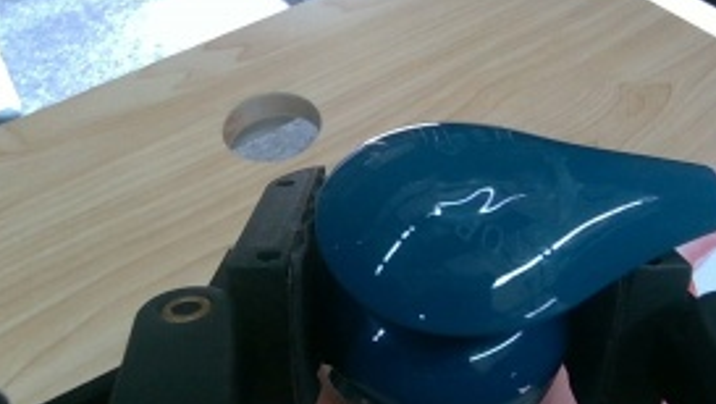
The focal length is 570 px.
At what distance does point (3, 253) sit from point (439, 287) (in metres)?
0.239

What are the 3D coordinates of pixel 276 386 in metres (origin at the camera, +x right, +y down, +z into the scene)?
(-0.011, 0.026, 0.081)

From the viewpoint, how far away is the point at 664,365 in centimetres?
7.6

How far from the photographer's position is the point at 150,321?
7.0 centimetres

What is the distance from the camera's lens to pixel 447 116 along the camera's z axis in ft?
0.964

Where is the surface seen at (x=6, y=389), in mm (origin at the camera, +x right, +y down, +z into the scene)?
(-128, 69, 213)

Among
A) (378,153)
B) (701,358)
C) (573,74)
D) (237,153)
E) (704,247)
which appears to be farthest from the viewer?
(573,74)

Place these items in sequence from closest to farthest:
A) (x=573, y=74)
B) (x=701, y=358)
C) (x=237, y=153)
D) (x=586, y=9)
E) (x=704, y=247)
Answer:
(x=701, y=358)
(x=704, y=247)
(x=237, y=153)
(x=573, y=74)
(x=586, y=9)

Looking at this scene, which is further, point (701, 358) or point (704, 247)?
point (704, 247)

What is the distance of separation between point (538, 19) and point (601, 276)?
12.01 inches

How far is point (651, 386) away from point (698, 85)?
28.1 centimetres

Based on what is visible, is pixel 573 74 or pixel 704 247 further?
pixel 573 74

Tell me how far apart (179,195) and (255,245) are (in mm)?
197

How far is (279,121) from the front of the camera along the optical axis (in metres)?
0.303

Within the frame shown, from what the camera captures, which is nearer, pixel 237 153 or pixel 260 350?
pixel 260 350

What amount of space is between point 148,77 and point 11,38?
4.241 ft

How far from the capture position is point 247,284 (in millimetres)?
77

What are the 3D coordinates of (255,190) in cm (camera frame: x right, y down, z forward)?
(-4.7, -0.6, 26.7)

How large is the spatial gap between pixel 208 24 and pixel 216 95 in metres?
1.154

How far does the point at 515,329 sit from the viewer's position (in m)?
0.074

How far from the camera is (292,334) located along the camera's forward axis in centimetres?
7.9

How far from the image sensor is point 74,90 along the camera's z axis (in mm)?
1236

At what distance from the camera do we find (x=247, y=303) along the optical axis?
0.078 meters
